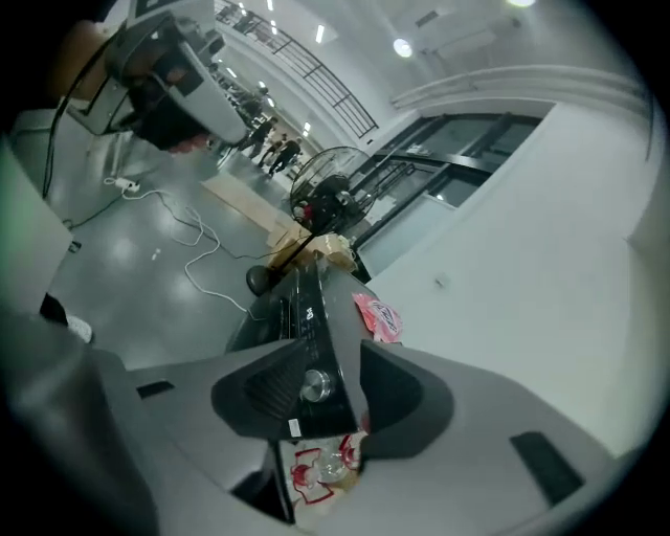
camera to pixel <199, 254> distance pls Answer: approx. 3.4 ft
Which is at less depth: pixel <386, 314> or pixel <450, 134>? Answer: pixel <386, 314>
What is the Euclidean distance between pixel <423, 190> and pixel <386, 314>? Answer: approx. 6.7 ft
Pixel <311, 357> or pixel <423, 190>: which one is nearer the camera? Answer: pixel <311, 357>
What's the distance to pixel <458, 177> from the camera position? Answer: approx. 5.5 ft
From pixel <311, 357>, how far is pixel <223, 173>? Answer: approx. 10.6 ft
